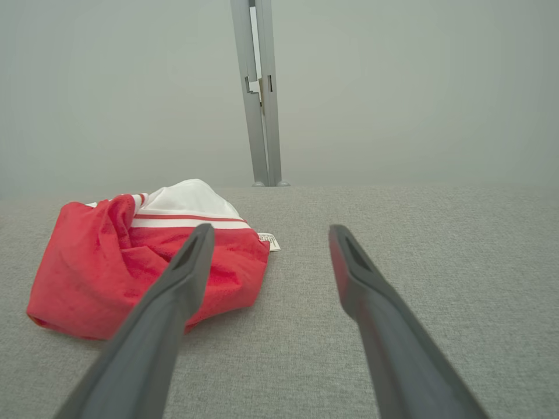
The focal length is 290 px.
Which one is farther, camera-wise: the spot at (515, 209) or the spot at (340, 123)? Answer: the spot at (340, 123)
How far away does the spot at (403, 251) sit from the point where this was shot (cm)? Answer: approx. 30.0 centimeters
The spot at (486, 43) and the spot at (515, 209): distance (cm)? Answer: approx. 40.7 centimeters
